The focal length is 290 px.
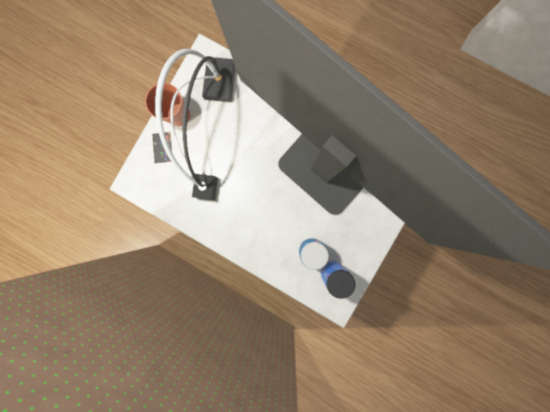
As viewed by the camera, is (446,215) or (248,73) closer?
(446,215)

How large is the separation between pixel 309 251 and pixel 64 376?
52.4 cm

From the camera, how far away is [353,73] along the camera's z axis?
30.4 centimetres

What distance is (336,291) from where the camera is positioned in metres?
0.649

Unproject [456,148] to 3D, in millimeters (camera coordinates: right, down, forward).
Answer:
(856, -273, 1359)

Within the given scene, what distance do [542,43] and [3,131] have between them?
246.7 centimetres

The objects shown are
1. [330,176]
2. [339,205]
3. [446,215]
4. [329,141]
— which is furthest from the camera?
[339,205]

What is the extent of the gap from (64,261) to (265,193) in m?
1.250

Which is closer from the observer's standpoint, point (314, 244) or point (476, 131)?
point (314, 244)

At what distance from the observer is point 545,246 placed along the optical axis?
30.3 cm

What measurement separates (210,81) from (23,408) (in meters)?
0.748

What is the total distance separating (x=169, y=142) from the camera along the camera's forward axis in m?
0.800

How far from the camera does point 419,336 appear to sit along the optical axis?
134.5 cm

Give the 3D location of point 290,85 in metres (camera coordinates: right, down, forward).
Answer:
(0.025, -0.190, 0.455)

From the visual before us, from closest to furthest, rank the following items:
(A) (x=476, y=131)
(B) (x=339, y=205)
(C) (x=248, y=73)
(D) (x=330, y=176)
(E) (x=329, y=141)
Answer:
(E) (x=329, y=141) → (C) (x=248, y=73) → (D) (x=330, y=176) → (B) (x=339, y=205) → (A) (x=476, y=131)

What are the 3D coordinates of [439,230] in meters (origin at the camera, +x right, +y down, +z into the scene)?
(0.288, 0.043, 0.505)

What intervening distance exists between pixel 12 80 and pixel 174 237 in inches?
45.87

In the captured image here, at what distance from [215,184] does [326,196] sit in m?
0.296

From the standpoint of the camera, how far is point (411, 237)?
4.456 feet

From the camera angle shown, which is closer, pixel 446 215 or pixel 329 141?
pixel 446 215

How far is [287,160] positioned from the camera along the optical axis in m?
0.774

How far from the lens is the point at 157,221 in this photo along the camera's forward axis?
141.7 centimetres

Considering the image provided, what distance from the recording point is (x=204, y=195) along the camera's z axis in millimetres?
752
